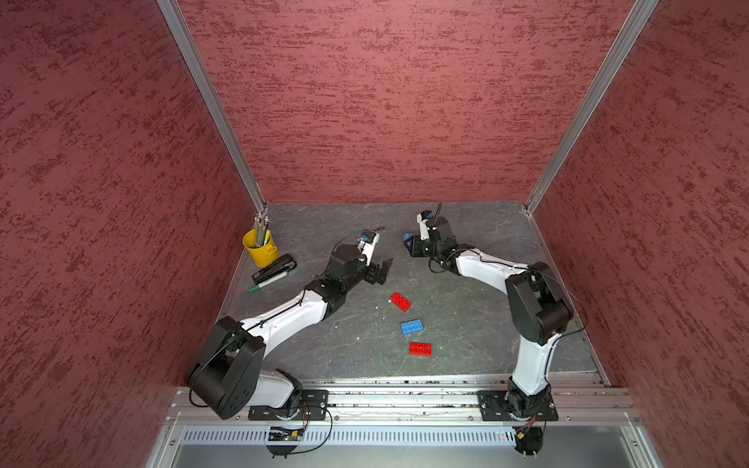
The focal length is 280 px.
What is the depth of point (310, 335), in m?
0.875
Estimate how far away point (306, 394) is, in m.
0.765
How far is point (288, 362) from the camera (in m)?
0.827
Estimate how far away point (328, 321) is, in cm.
90.5
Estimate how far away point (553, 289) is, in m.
0.533
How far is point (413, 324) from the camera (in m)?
0.885
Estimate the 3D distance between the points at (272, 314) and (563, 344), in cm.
85.8
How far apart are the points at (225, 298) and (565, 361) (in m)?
1.127
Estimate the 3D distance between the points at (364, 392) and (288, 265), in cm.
49.5
